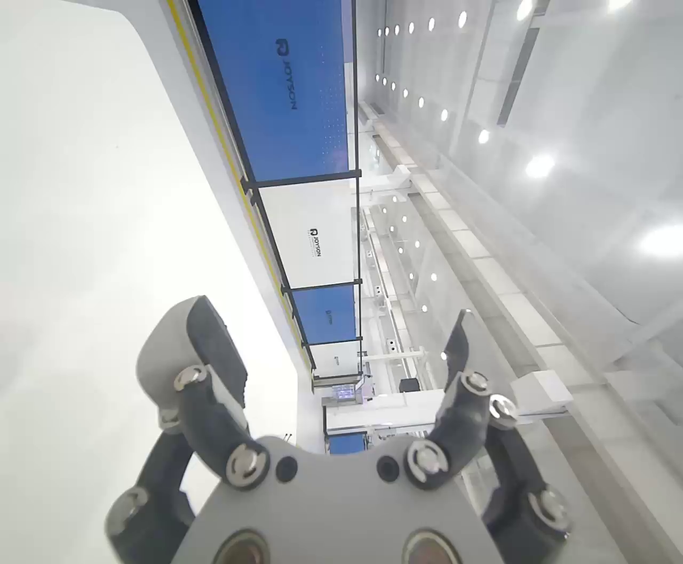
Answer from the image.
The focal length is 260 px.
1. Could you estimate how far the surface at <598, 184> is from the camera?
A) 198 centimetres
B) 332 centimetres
A
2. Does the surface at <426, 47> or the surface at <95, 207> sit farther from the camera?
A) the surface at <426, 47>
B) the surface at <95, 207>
A
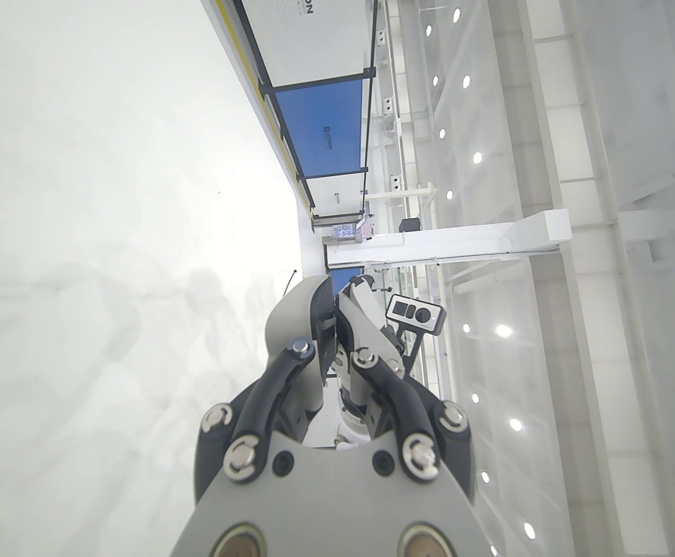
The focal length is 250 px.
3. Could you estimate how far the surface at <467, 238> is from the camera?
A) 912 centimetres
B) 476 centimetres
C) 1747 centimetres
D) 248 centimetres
D
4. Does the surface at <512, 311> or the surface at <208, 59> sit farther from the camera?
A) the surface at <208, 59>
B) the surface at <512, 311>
B
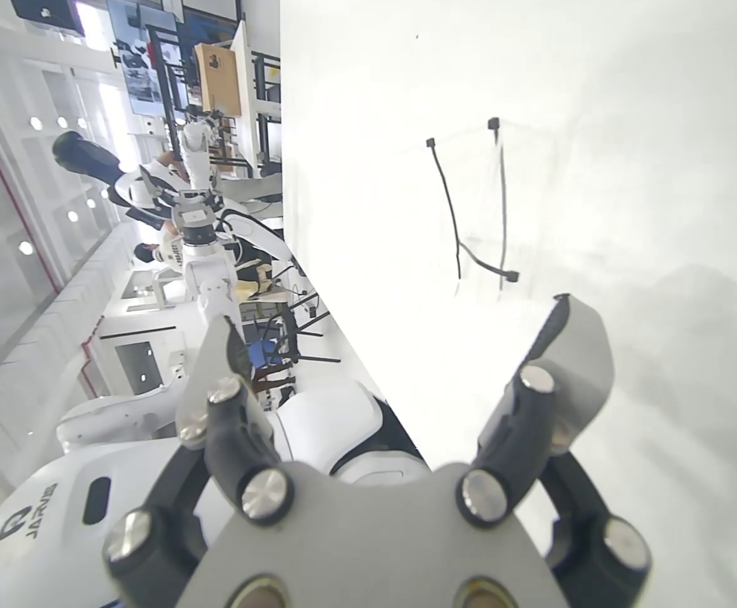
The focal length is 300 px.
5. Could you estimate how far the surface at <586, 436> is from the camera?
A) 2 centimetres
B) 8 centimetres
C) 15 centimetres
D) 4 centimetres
C
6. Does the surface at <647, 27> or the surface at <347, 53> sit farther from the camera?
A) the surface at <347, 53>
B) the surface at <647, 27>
A
